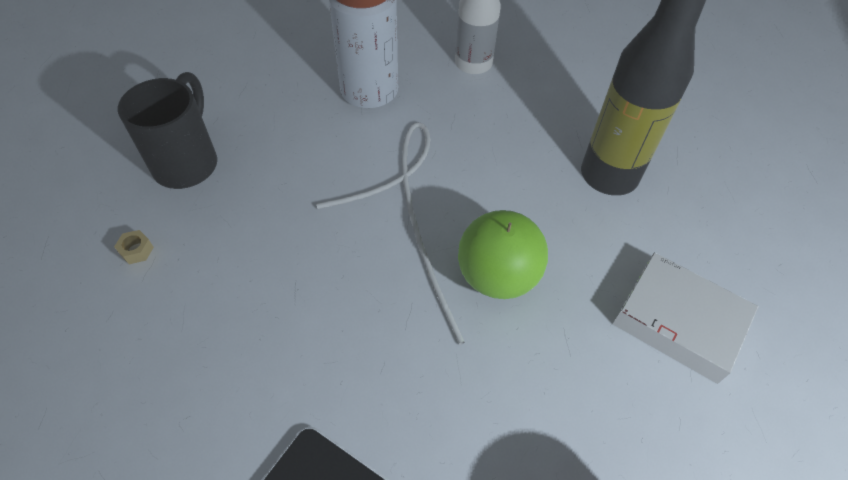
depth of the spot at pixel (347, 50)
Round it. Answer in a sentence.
Looking through the camera, the spot at pixel (347, 50) is about 59 centimeters away.

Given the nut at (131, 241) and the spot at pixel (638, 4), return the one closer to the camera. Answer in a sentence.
Looking at the nut at (131, 241) and the spot at pixel (638, 4), the camera sits closer to the nut at (131, 241).

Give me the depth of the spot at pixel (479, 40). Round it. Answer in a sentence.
The distance between the lens and the spot at pixel (479, 40) is 65 centimeters.

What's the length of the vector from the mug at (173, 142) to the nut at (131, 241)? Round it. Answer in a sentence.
Taking depth into account, the mug at (173, 142) and the nut at (131, 241) are 10 centimeters apart.

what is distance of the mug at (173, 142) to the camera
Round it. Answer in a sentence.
From the viewpoint of this photo, the mug at (173, 142) is 54 centimeters away.

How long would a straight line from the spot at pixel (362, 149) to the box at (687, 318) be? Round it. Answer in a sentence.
The Euclidean distance from the spot at pixel (362, 149) to the box at (687, 318) measures 35 centimeters.

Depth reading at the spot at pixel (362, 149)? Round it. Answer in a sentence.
In this image, the depth of the spot at pixel (362, 149) is roughly 62 centimeters.

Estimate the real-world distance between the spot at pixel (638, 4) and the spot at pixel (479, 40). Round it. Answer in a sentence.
The estimated distance from the spot at pixel (479, 40) to the spot at pixel (638, 4) is 26 centimeters.

